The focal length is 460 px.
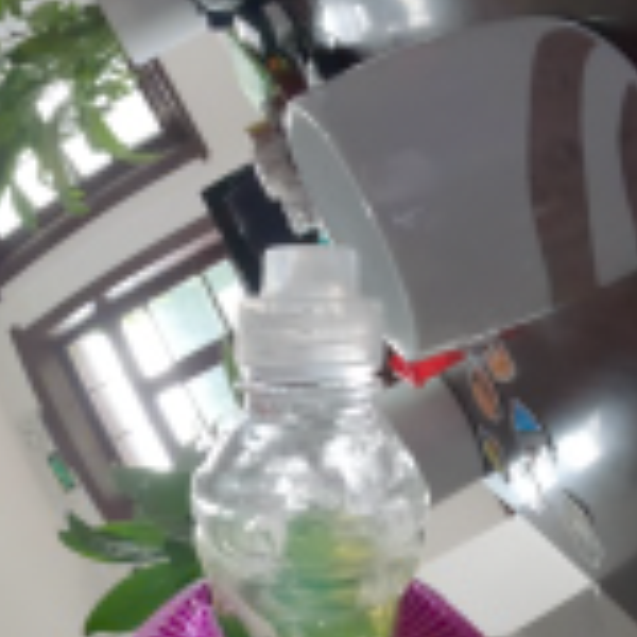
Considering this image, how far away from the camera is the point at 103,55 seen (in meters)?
0.52

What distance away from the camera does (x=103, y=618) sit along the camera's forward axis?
1.427ft

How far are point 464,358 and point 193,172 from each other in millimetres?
3273

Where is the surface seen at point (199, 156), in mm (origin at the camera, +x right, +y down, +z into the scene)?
(-855, -1209, 3183)

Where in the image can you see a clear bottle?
(305, 538)

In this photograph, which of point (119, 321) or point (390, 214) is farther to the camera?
point (119, 321)

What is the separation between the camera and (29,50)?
457 millimetres

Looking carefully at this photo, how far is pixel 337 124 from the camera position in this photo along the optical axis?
9.5 centimetres

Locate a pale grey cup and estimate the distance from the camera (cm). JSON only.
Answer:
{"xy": [496, 167], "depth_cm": 9.3}

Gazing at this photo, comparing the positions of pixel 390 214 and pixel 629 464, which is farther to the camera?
pixel 629 464

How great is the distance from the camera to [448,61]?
0.10 m

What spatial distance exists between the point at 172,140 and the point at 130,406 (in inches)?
85.04

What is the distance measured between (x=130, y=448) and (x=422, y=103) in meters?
4.05

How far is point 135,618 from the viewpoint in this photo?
1.472ft

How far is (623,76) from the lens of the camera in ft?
0.29

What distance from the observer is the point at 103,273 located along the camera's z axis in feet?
10.71

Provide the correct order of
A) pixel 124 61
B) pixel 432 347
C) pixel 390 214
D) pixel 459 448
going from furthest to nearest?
pixel 124 61
pixel 459 448
pixel 432 347
pixel 390 214

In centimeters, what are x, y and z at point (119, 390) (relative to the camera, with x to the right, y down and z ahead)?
(-166.3, 56.1, 359.4)

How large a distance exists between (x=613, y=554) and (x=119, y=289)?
11.977 ft
